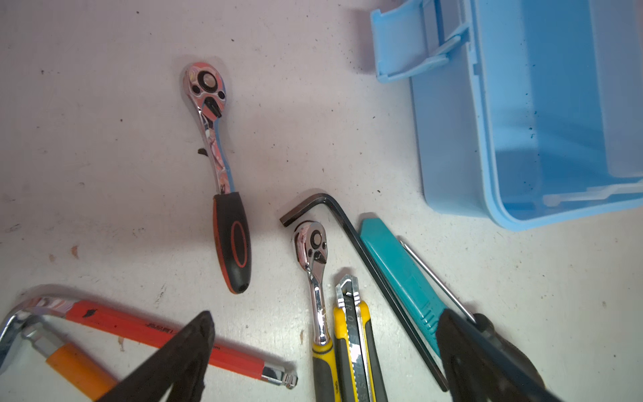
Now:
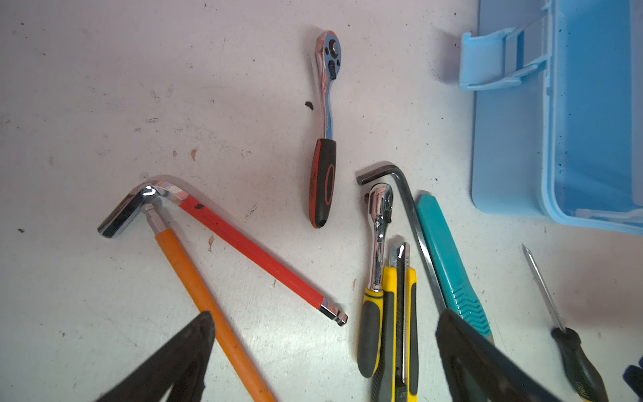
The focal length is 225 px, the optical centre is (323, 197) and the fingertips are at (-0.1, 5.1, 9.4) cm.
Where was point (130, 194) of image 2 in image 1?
[3, 324]
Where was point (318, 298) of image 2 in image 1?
[257, 369]
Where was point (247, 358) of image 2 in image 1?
out of view
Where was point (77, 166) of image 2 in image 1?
out of view
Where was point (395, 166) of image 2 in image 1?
[324, 193]
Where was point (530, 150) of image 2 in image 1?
[469, 147]
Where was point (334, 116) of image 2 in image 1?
[238, 155]
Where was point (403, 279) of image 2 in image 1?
[356, 318]
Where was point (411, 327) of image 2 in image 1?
[373, 370]
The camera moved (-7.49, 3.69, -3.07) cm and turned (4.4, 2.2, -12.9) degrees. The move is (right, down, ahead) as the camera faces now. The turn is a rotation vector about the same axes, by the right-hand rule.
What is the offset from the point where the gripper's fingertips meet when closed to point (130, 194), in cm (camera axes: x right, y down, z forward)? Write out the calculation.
Same point in image 1: (3, 324)
Lens distortion: small
Without the rotation = (3, 324) rotated by (-4.4, -2.2, 12.9) degrees = (-62, 272)
Parallax in x = -62 - 130 = -192 px
Pixels from centre = -62 - 323 = -385 px
Depth = (focal length * move right - pixels from centre * move ahead) / parallax = (225 * (-7.49) - (-385) * (-3.07)) / (-192) = (-1685.25 - 1181.95) / (-192) = -2867.2 / (-192) = 14.9 cm
Right of the camera = (x - centre x) * depth / focal length = (130 - 323) * 14.9 / 225 = -12.8 cm
Down from the camera = (y - centre y) * depth / focal length = (194 - 197) * 14.9 / 225 = -0.2 cm
From the fingertips = (right, down, depth) - fingertips = (-12.8, -0.2, 14.9) - (-0.1, 5.1, 9.4) = (-12.7, -5.3, 5.5) cm
Between the fingers? no
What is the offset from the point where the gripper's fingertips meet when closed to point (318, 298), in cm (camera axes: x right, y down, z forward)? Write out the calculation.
Same point in image 1: (257, 369)
Lens distortion: small
Without the rotation = (257, 369) rotated by (-4.4, -2.2, 12.9) degrees = (201, 379)
Parallax in x = 201 - 318 = -117 px
Pixels from centre = 201 - 323 = -122 px
Depth = (focal length * move right - pixels from centre * move ahead) / parallax = (225 * (-7.49) - (-122) * (-3.07)) / (-117) = (-1685.25 - 374.54) / (-117) = -2059.79 / (-117) = 17.6 cm
Right of the camera: about -0.4 cm
Down from the camera: about 7.4 cm
From the fingertips = (right, down, depth) - fingertips = (-0.4, 7.4, 17.6) - (-0.1, 5.1, 9.4) = (-0.3, 2.3, 8.2) cm
Between the fingers? no
